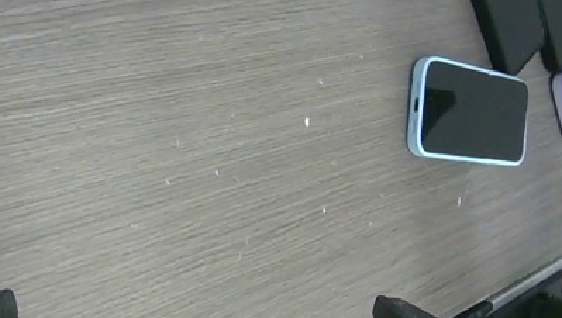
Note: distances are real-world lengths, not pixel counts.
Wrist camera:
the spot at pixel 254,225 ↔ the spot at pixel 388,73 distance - 6.5 inches
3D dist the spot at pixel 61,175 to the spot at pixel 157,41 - 3.7 inches
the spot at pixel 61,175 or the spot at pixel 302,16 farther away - The spot at pixel 302,16
